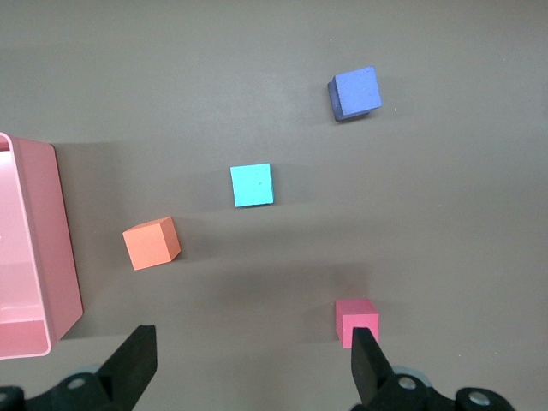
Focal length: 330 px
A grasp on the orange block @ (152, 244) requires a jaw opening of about 7.9 centimetres.
